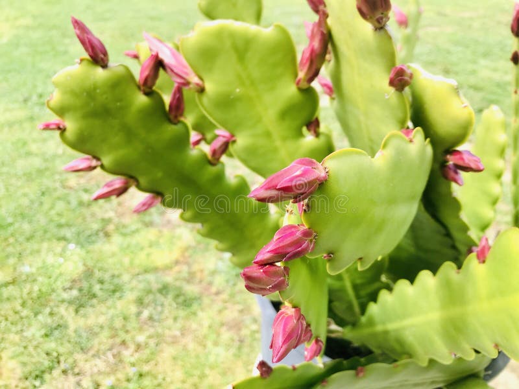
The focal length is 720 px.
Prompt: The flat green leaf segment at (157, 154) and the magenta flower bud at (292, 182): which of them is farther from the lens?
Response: flat green leaf segment

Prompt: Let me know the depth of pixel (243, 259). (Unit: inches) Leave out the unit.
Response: 15.9

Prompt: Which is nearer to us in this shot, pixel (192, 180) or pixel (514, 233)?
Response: pixel (514, 233)

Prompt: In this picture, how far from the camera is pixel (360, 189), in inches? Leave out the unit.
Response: 11.7

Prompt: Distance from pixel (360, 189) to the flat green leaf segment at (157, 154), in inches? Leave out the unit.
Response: 4.3

